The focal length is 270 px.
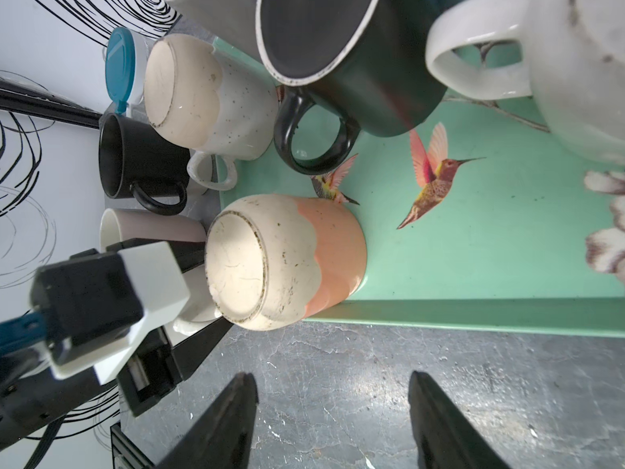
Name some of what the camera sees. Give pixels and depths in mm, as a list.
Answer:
- mug [289,261]: 161 mm

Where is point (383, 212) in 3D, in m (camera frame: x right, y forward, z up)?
(0.056, 0.204, 0.016)

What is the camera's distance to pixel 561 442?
14.3 cm

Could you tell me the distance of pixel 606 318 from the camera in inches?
4.71

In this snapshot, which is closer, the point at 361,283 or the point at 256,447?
the point at 361,283

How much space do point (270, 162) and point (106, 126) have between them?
20.1cm

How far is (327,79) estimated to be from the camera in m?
0.120

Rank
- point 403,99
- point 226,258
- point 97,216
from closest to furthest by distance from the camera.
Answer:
point 403,99, point 226,258, point 97,216

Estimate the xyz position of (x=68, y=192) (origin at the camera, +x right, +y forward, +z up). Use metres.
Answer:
(-0.591, 0.699, 0.097)

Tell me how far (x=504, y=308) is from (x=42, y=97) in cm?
95.8

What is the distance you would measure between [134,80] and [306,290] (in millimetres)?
345

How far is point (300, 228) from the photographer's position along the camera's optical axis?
0.562ft

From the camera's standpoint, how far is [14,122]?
647 mm

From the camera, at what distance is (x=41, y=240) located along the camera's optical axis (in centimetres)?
66.0

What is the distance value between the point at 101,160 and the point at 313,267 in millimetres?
321

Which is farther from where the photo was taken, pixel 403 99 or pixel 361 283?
pixel 361 283

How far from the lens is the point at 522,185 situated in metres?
0.146

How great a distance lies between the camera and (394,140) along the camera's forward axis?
196 millimetres
